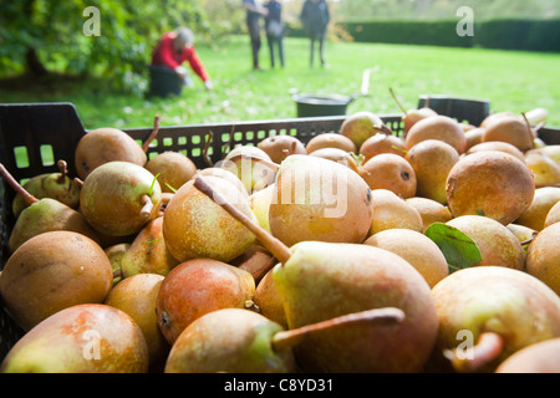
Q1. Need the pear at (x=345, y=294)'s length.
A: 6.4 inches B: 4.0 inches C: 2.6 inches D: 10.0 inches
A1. B

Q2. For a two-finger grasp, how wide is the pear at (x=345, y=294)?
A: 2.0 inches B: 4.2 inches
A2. A

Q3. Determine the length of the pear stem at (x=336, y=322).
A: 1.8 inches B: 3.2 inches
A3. A

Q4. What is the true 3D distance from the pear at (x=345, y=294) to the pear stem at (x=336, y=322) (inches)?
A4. 0.5 inches

